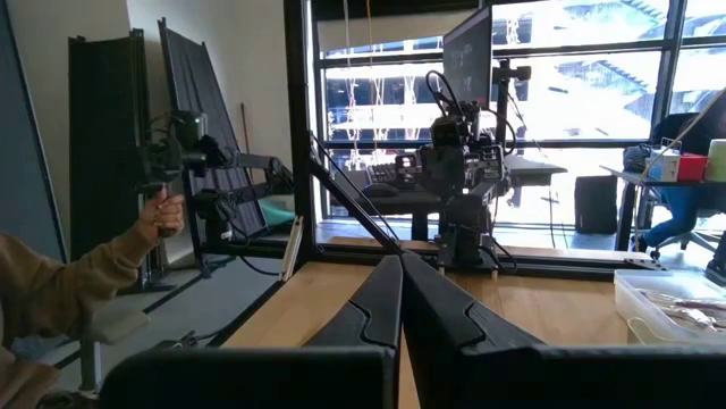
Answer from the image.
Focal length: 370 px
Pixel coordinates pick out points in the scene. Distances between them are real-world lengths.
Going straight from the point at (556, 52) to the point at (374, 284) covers 3.7 m.
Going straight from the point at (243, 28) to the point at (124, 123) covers 1.5 m.
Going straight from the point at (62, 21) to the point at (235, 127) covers 1.4 m.
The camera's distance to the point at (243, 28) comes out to 3.4 m.
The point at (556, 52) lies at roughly 3.2 m from the camera.
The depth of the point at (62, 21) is 2.5 m.
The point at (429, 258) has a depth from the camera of 0.8 m.
